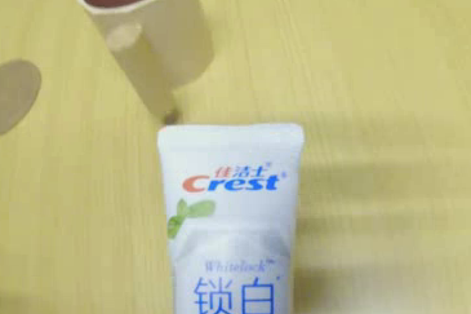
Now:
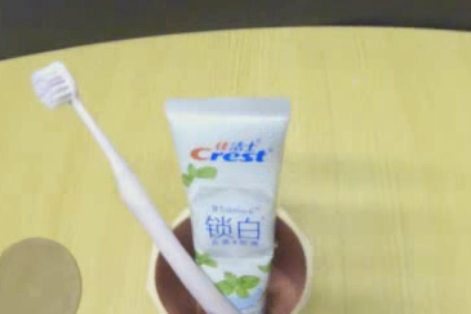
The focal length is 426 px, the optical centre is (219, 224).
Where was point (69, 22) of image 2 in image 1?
out of view
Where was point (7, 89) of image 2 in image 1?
out of view
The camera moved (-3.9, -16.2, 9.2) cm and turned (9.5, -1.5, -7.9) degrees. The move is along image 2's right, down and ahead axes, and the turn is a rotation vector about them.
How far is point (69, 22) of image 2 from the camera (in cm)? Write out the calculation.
Match in image 1: out of view, so can't triangulate
Estimated depth ≈ 40.3 cm
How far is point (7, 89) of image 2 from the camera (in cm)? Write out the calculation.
Match in image 1: out of view, so can't triangulate
Estimated depth ≈ 42.4 cm
